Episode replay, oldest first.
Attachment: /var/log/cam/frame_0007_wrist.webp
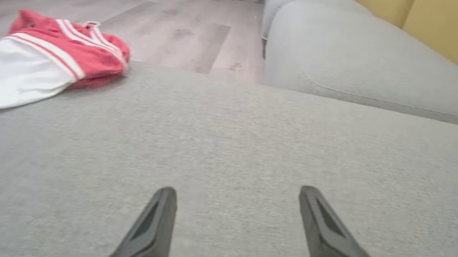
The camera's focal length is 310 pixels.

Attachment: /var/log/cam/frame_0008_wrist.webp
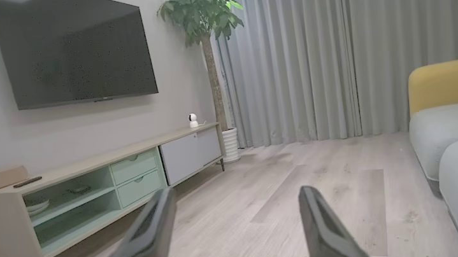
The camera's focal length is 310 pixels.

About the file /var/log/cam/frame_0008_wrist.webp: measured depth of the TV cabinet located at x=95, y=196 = 178.8 centimetres
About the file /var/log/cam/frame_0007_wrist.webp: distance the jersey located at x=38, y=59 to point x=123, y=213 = 23.0 centimetres
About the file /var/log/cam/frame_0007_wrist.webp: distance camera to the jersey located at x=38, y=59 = 34.3 centimetres
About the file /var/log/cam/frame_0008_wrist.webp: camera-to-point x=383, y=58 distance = 340.2 centimetres
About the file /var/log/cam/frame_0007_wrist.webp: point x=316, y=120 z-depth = 36.3 centimetres
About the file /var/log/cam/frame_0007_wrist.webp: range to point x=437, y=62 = 86.2 centimetres
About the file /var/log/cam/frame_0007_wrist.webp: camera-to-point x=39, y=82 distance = 33.4 centimetres
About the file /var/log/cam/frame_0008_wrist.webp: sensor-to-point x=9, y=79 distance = 170.5 centimetres
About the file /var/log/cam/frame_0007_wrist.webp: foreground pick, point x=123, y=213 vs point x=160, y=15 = Point x=123, y=213
